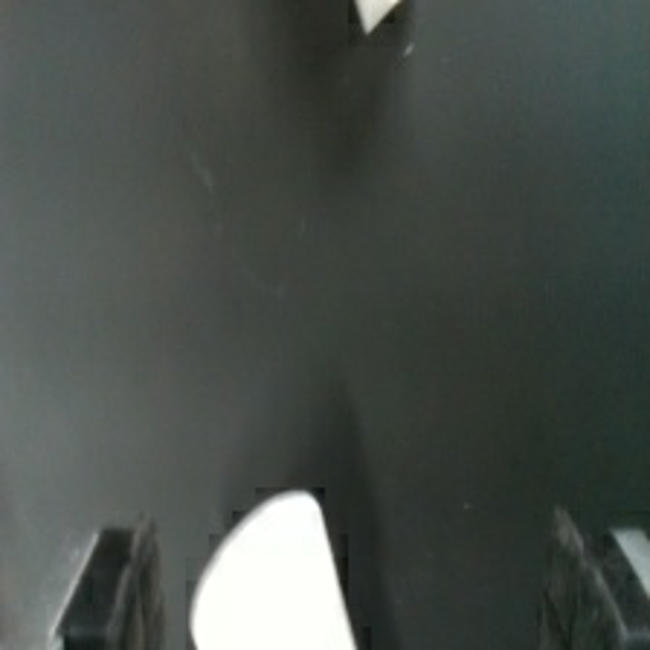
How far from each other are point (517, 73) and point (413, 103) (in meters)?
0.039

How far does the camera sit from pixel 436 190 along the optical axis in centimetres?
16.2

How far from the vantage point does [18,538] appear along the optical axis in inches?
5.98

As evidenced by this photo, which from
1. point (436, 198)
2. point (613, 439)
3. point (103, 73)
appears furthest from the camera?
point (613, 439)

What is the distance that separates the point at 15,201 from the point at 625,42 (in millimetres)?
210

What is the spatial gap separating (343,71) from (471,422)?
0.284ft

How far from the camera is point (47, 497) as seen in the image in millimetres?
152

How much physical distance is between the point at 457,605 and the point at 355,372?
2.65 inches

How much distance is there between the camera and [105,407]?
0.152m

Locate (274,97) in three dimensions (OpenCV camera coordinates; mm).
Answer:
(-18, -41, 150)

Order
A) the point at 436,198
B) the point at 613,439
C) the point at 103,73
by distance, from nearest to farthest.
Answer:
the point at 103,73, the point at 436,198, the point at 613,439

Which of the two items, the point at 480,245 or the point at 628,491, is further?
the point at 628,491

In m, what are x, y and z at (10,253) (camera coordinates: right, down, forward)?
(-0.099, -0.012, 0.143)

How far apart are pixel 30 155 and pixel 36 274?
0.021 metres

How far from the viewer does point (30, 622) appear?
155 millimetres

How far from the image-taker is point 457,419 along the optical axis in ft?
0.565

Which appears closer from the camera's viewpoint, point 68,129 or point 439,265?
point 68,129

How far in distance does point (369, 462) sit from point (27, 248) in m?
0.120

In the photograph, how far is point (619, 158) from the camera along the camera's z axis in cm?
17.2

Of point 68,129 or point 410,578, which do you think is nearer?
point 68,129

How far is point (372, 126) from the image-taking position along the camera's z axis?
156 mm

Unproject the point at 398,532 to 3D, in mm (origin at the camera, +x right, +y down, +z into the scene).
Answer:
(26, 45, 173)

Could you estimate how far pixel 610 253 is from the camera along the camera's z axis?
6.91 inches
